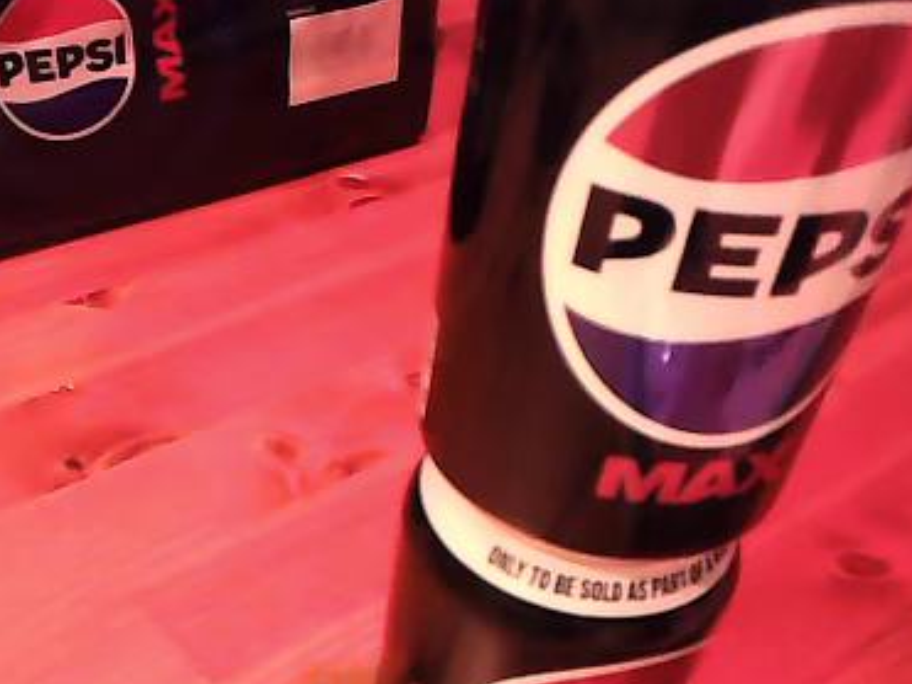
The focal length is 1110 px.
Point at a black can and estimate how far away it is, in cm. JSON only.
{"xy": [721, 65], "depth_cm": 12.2}
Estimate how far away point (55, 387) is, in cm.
39.0
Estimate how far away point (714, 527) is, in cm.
17.4
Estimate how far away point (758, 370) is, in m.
0.151
